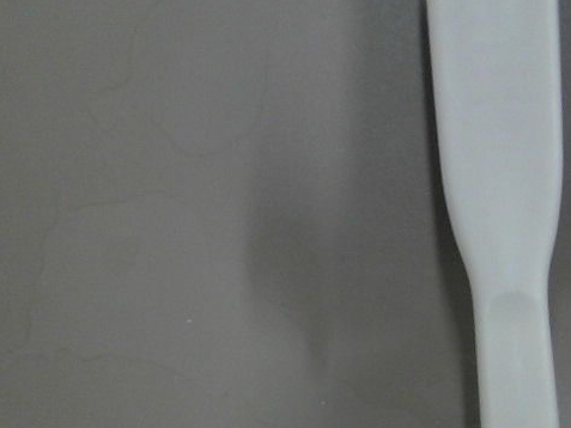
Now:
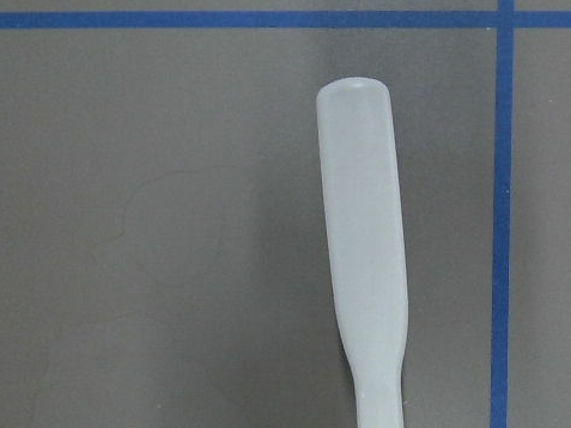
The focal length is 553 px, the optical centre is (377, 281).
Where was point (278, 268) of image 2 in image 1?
[348, 128]
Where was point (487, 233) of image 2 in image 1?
out of view
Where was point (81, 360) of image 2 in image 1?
[86, 258]
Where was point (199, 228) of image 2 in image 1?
[234, 70]
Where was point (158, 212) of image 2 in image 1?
[177, 46]
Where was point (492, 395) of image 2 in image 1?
out of view
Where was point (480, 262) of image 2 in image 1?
out of view
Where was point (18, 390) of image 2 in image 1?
[9, 296]
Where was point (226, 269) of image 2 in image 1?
[274, 130]
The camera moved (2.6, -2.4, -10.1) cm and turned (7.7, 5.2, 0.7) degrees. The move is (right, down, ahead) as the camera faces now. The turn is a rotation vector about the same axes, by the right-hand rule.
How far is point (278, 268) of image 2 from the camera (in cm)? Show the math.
Match in image 1: (348, 128)
Lens distortion: small
Corrected for the turn = (348, 128) rotated by (-7.7, -5.2, -0.7) degrees = (297, 205)
Shift in y = 205 - 268 = -63 px
Pixels from centre = 205 - 281 = -76 px
Depth = (focal length * move down - pixels from centre * move ahead) / shift = (553 * (-2.4) - (-76) * (-10.1)) / (-63) = (-1327.2 - 767.6) / (-63) = -2094.8 / (-63) = 33.3 cm
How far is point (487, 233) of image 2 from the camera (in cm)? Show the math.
Match in image 1: out of view, so can't triangulate
Depth: about 33.2 cm
